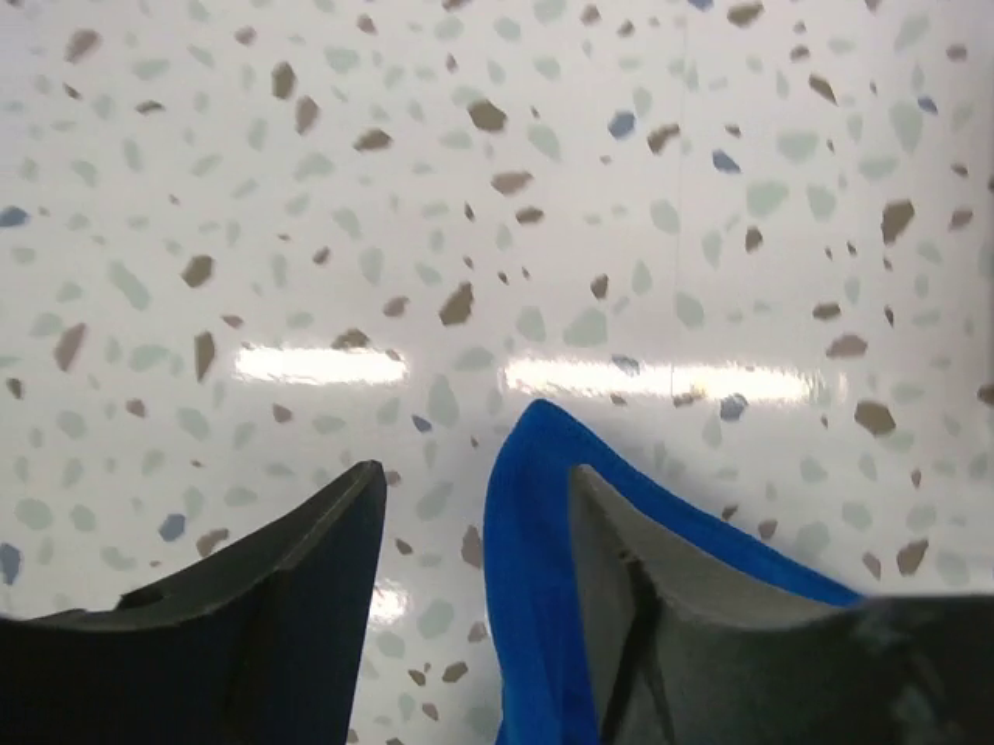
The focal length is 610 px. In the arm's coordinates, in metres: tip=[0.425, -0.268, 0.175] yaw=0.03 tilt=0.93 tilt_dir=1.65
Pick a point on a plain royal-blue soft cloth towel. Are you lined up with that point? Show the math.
Plain royal-blue soft cloth towel: at (533, 604)
Where the gripper would land if lowered straight down: (505, 455)
Gap right in the image ≈ 0.014 m
Gap up in the image ≈ -0.071 m
Image right, in the arm's axes = (cos(yaw), sin(yaw)) = (cos(0.03), sin(0.03)) = (1.000, 0.030)
Image up, in the arm's axes = (-sin(yaw), cos(yaw)) = (-0.030, 1.000)
Move = gap right × image right + gap up × image up = 0.014 × (1.000, 0.030) + (-0.071) × (-0.030, 1.000) = (0.016, -0.071) m
Target = tip + move = (0.425, -0.268) + (0.016, -0.071) = (0.441, -0.339) m
Length of the move = √(0.016² + (-0.071)²) = 0.073 m
Lined up (within 0.02 m)? 0.073 ≥ 0.02, so no
